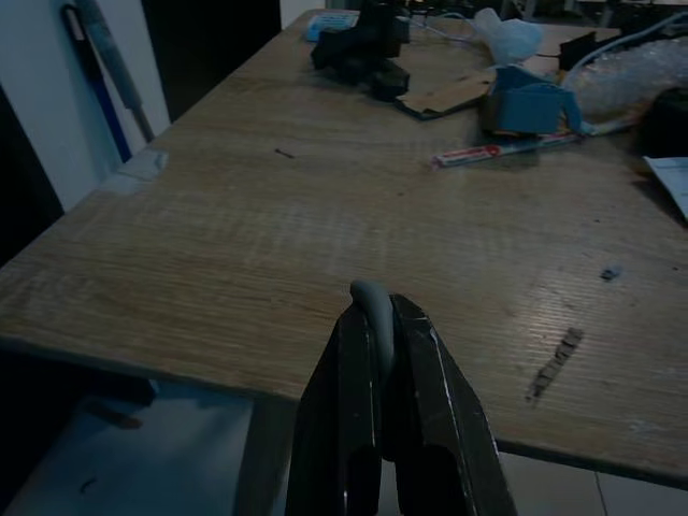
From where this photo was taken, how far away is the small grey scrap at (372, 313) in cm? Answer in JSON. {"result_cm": 9.1}
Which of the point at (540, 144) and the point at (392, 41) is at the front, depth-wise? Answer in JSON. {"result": "point at (540, 144)"}
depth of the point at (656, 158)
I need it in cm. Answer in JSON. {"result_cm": 33.2}
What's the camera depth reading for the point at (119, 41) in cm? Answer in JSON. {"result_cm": 78.1}
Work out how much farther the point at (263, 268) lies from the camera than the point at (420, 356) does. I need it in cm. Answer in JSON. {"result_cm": 15.7}
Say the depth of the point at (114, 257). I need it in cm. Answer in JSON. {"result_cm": 24.1}
